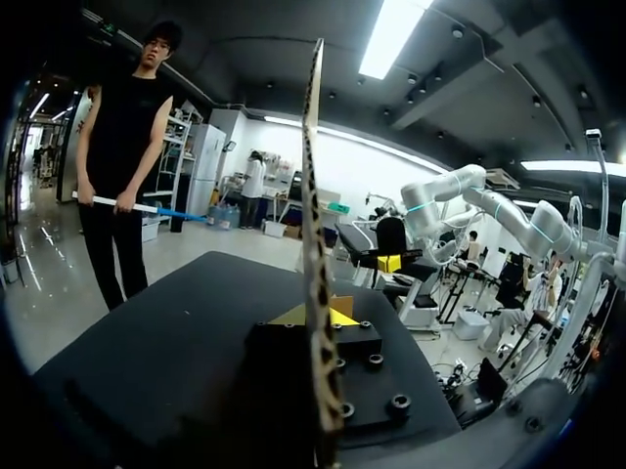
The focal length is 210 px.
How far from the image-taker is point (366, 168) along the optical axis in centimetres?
466.2

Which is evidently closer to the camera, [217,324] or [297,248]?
[217,324]

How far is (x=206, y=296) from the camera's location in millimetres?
431

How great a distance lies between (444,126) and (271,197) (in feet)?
13.734

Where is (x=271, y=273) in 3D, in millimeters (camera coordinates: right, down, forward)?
(-145, 146, 671)

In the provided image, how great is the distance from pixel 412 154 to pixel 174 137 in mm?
4982

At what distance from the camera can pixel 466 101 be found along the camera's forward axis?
2.228m

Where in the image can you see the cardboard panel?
(313, 195)

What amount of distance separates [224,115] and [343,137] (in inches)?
113.57

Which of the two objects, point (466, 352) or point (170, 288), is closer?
point (170, 288)

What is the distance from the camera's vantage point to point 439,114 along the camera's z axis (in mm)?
3122

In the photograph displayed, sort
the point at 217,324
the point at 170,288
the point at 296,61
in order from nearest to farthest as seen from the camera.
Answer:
1. the point at 217,324
2. the point at 170,288
3. the point at 296,61

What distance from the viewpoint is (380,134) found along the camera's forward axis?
4.229 metres

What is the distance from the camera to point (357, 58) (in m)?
2.257

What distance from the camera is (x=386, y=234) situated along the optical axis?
0.448 meters

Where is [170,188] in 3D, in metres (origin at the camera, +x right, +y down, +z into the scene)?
(-2.408, -0.695, 2.797)

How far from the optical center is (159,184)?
8.656 ft

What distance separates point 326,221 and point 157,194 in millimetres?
3469
